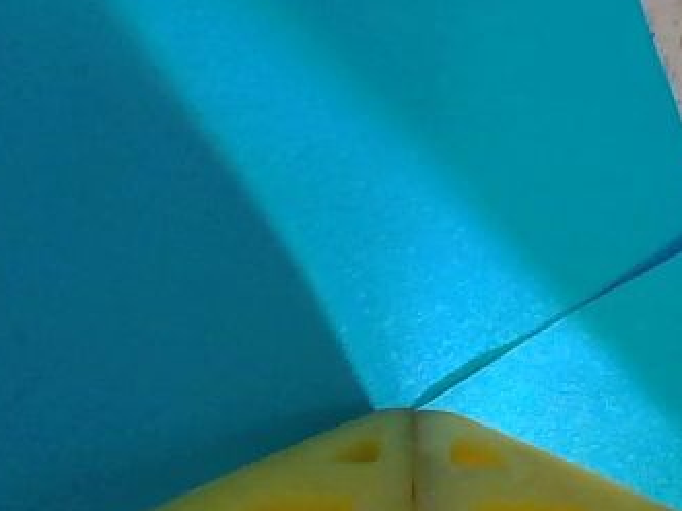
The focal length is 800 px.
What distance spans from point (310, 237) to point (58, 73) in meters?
0.030

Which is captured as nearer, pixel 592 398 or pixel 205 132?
pixel 205 132

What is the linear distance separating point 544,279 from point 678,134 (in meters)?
0.029

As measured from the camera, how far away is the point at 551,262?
10.0 cm

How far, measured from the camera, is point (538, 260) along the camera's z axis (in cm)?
9.9

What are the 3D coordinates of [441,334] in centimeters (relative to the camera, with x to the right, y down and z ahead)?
(1.2, 0.9, 9.5)

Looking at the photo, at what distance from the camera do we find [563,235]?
0.100 m

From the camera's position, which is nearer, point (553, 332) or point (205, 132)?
point (205, 132)

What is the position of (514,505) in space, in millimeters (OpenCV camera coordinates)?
(16, 22, 73)

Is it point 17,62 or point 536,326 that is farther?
point 536,326

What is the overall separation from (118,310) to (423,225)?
3.4 centimetres

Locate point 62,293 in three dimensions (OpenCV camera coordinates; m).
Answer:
(-0.026, 0.003, 0.079)

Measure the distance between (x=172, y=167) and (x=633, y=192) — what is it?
0.197 ft

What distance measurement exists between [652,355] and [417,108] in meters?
0.050

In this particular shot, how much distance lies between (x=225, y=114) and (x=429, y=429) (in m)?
0.039

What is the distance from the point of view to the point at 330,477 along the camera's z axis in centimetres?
7.8

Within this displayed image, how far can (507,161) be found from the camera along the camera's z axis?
0.094 meters

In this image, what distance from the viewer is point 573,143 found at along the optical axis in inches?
3.86

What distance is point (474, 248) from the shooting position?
0.095 metres

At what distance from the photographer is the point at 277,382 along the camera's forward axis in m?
0.088

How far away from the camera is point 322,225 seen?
0.087 meters
